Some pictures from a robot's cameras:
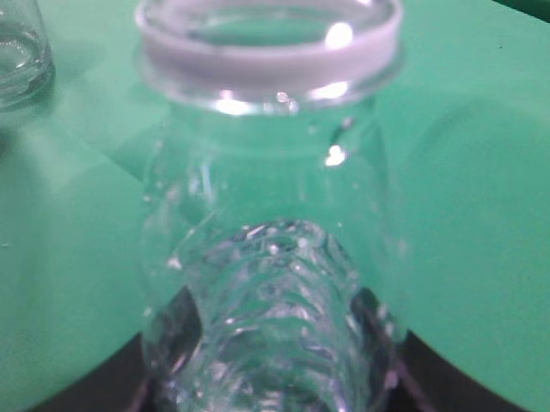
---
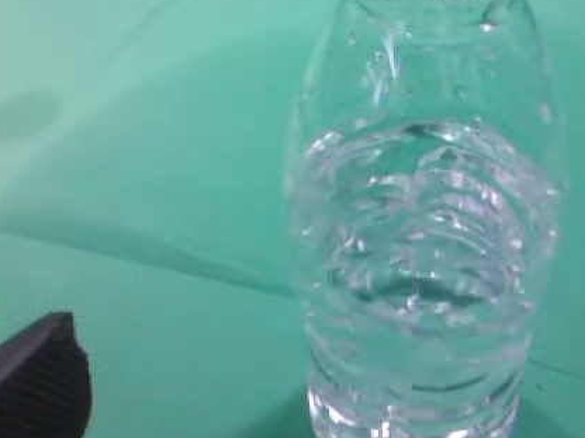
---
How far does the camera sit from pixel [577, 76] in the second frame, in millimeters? 332 mm.
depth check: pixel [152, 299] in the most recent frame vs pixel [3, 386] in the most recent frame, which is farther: Pixel [152, 299] in the most recent frame.
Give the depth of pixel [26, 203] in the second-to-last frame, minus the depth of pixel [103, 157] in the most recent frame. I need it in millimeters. -95 mm.
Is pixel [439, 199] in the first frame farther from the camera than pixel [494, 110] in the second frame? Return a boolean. False
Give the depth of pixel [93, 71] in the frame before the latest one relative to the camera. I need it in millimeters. 314 mm.
